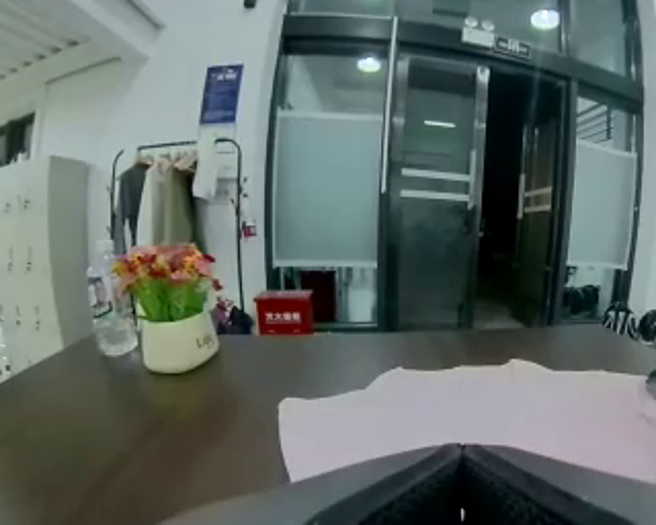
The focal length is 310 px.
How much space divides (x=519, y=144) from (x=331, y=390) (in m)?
3.21

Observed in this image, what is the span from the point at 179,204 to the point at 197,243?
395 millimetres

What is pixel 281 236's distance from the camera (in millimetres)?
2710

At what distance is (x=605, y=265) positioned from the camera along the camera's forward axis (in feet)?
7.30

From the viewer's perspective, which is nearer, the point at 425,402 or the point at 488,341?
the point at 425,402

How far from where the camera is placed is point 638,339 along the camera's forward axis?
1.73 meters

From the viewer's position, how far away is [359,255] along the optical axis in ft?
8.55

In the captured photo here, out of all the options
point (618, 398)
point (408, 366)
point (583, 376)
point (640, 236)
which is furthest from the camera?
point (640, 236)

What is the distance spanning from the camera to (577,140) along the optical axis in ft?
7.02

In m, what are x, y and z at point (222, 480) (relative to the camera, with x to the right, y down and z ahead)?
(-0.107, 0.186, 0.253)

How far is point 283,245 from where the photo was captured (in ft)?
8.91

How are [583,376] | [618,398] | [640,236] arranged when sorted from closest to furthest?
[618,398], [583,376], [640,236]

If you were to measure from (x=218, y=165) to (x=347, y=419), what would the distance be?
2.27m

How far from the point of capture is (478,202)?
2320mm

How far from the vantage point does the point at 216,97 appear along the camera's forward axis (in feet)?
7.57

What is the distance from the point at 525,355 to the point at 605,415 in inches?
8.64

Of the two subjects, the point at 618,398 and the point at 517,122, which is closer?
the point at 618,398

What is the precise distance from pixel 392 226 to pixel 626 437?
2.37 metres

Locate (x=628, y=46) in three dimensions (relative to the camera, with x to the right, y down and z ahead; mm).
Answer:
(2863, -2522, 1918)

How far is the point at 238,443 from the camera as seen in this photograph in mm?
306

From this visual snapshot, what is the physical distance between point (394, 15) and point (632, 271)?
3.38m

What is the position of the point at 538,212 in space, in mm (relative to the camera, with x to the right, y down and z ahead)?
(1944, -535, 2482)

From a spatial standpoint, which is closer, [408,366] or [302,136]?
[408,366]
